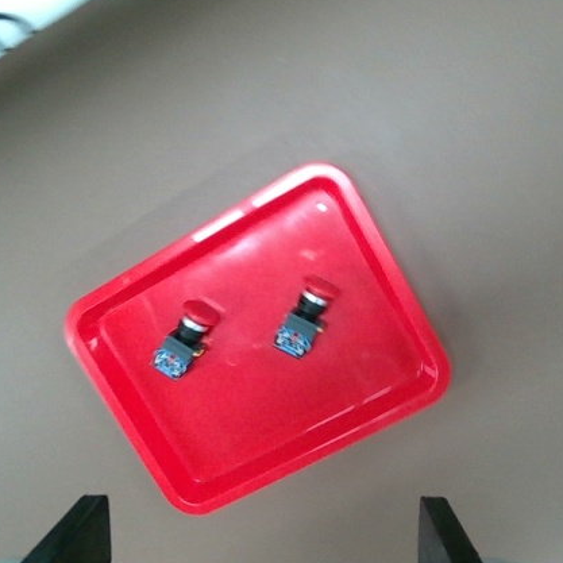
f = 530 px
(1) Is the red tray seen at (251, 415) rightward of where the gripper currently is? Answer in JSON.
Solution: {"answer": false}
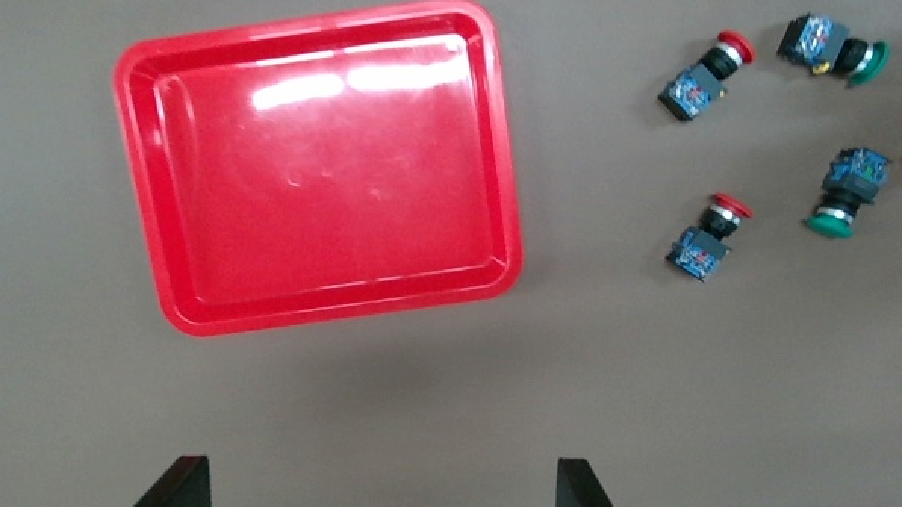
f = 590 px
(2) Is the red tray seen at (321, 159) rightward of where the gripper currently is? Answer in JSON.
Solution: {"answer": false}
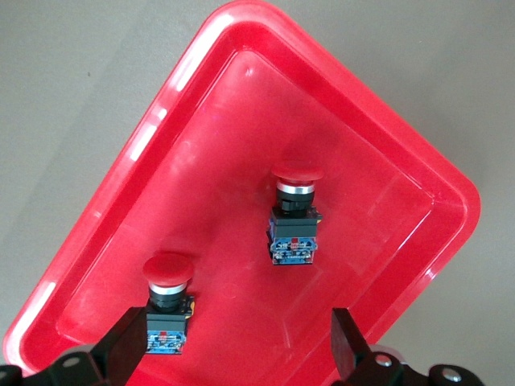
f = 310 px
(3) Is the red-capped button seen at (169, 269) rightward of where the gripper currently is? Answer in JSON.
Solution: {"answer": false}
